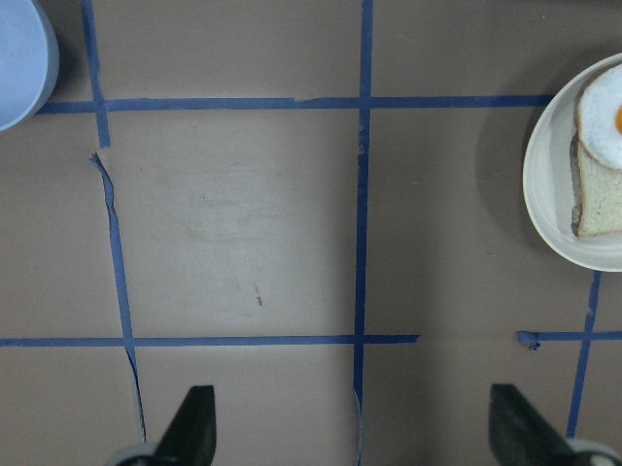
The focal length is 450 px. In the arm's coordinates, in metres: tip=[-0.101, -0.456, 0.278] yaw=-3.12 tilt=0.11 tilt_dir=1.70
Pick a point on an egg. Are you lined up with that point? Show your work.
Egg: pixel (599, 109)
Where the gripper would land: (324, 229)
Offset right in the image: about 0.235 m
Offset up in the image: about 0.107 m
Image right, in the arm's axes = (cos(yaw), sin(yaw)) = (cos(-3.12), sin(-3.12)) = (-1.000, -0.022)
Image up, in the arm's axes = (-sin(yaw), cos(yaw)) = (0.022, -1.000)
Move = offset right * image right + offset up * image up = 0.235 * (-1.000, -0.022) + 0.107 * (0.022, -1.000) = (-0.233, -0.112) m
New position = tip + move = (-0.101, -0.456) + (-0.233, -0.112) = (-0.334, -0.568) m
Length of the move = sqrt((-0.233)^2 + (-0.112)^2) = 0.259 m
Lined up (within 0.02 m)? 0.259 >= 0.02, so no
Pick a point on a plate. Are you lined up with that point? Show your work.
Plate: pixel (547, 182)
Where the gripper would land: (324, 229)
Offset right in the image: about 0.208 m
Offset up in the image: about 0.043 m
Image right, in the arm's axes = (cos(yaw), sin(yaw)) = (cos(-3.12), sin(-3.12)) = (-1.000, -0.022)
Image up, in the arm's axes = (-sin(yaw), cos(yaw)) = (0.022, -1.000)
Move = offset right * image right + offset up * image up = 0.208 * (-1.000, -0.022) + 0.043 * (0.022, -1.000) = (-0.207, -0.048) m
New position = tip + move = (-0.101, -0.456) + (-0.207, -0.048) = (-0.308, -0.504) m
Length of the move = sqrt((-0.207)^2 + (-0.048)^2) = 0.212 m
Lined up (within 0.02 m)? 0.212 >= 0.02, so no
